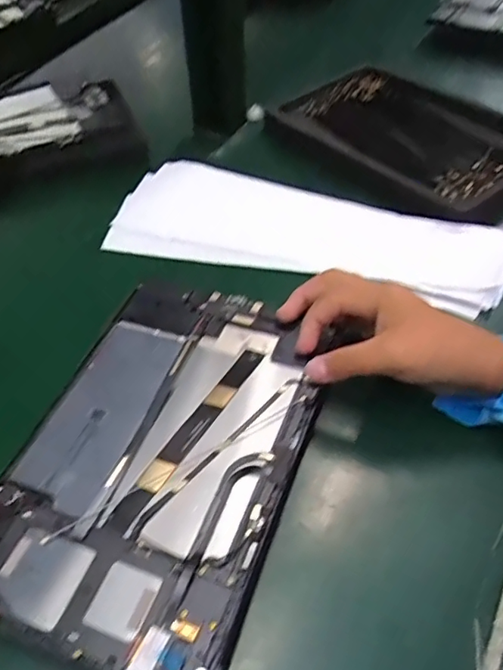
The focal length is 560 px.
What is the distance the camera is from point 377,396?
0.366 meters

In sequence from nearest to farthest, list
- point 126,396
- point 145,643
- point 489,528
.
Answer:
point 145,643, point 489,528, point 126,396

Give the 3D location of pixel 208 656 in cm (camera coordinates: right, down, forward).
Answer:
(-1.9, 14.4, 23.7)

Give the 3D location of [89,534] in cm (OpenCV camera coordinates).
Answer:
(-8.4, 10.3, 27.8)

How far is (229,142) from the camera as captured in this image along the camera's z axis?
59.8cm

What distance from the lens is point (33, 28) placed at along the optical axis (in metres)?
0.759

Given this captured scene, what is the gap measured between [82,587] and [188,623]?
56 mm

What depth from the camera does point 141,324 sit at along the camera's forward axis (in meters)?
0.380

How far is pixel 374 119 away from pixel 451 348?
0.356 m

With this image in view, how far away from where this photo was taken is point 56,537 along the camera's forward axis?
27.6cm

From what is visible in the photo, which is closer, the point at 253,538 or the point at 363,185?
the point at 253,538

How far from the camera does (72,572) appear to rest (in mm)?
264

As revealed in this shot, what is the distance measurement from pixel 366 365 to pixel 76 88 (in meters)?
0.497

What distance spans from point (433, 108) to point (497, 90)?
236 mm

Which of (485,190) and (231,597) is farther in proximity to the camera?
(485,190)

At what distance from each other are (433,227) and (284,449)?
0.842 ft

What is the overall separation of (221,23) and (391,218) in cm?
22.8

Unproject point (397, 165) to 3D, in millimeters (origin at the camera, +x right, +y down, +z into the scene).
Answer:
(142, -164, 572)

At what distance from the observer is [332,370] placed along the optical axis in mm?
321

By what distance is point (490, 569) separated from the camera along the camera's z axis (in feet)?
0.955

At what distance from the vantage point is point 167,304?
1.282ft

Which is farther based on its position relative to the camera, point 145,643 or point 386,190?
point 386,190

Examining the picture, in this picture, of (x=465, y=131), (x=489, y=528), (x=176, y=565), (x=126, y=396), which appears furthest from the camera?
(x=465, y=131)
